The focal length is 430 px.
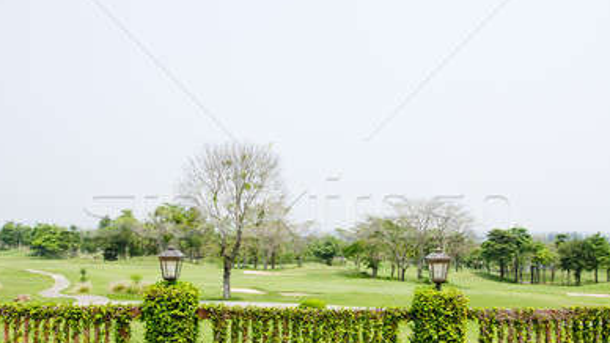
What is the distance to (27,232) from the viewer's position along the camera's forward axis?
72.3m

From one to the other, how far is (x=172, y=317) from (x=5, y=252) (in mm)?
77693

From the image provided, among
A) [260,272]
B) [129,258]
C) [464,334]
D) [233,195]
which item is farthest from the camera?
[129,258]

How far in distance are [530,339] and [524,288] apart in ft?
91.5

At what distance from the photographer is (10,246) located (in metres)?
75.5

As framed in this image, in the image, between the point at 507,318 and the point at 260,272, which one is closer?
the point at 507,318

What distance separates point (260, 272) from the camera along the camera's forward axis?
38.8 metres

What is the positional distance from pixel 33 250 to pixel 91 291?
1924 inches

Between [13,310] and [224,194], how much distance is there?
14333 millimetres

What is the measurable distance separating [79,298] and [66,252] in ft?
161

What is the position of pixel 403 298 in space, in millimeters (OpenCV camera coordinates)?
(4732, 6147, 20435)

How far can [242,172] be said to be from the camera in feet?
70.9

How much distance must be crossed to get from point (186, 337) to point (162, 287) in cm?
93

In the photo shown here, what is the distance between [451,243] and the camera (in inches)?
1598

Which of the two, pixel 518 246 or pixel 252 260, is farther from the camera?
pixel 252 260

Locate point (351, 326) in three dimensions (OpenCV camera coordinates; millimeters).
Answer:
(806, 2711, 7330)

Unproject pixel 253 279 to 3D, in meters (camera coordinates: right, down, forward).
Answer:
(-3.88, 8.24, 32.13)

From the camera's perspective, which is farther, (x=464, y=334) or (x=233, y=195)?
(x=233, y=195)

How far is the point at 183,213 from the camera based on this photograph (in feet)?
87.8

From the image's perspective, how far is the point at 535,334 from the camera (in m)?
7.50

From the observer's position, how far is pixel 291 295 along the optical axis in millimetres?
22116

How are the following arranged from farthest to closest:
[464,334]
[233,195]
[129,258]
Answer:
[129,258] → [233,195] → [464,334]

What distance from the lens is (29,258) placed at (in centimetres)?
5563
